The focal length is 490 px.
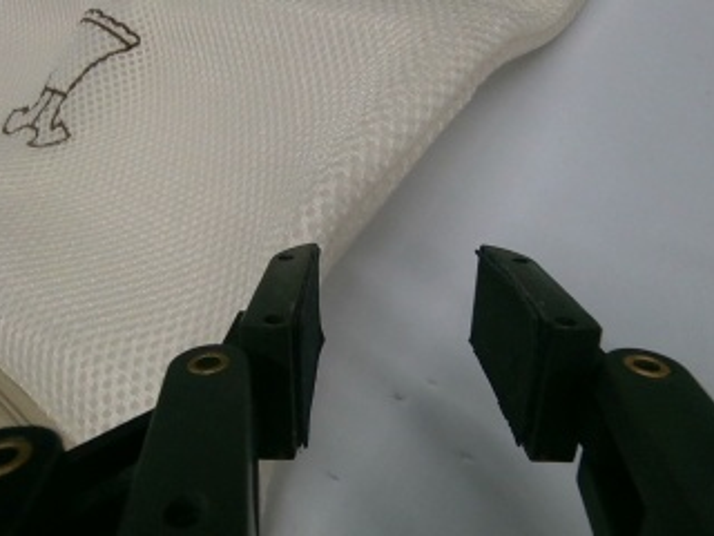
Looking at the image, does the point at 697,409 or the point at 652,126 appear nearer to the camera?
the point at 697,409

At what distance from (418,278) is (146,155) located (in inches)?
4.80

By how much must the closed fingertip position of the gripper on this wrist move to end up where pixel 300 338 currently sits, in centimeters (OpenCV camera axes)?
(-1.8, 0.3, -3.5)

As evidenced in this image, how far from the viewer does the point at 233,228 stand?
0.168 metres

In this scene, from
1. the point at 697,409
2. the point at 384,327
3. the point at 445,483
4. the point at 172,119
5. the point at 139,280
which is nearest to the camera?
the point at 697,409

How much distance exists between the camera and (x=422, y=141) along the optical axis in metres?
0.157

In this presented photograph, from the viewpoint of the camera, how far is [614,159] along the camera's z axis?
0.526 feet

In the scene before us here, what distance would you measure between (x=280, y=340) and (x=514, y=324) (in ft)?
0.135

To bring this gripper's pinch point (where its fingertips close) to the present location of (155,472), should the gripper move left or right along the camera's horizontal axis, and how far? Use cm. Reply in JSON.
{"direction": "left", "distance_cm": 3.1}

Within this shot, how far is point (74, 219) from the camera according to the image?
0.601 feet

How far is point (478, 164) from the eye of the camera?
0.547 feet

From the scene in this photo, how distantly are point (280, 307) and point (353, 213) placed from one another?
0.069 meters

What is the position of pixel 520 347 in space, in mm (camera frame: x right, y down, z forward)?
(28, 14, 83)

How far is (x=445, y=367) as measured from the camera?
133mm

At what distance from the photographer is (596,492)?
0.070m

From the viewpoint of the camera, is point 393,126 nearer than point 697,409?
No

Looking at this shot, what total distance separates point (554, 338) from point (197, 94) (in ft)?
0.584

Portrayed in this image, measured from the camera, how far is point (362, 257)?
0.152 m

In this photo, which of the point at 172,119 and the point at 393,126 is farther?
the point at 172,119

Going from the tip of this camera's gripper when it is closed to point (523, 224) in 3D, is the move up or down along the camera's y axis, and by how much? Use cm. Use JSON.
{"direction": "up", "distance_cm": 2.2}

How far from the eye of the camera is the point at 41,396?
144mm

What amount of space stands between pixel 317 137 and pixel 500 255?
100mm

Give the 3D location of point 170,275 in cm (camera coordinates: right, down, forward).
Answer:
(-6.2, 0.3, 16.1)

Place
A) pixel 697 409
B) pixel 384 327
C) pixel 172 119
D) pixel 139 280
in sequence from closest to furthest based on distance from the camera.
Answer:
1. pixel 697 409
2. pixel 384 327
3. pixel 139 280
4. pixel 172 119

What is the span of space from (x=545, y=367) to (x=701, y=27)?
0.185 metres

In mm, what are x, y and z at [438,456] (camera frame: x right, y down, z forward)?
(21, 48, 122)

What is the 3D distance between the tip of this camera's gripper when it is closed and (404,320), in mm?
30
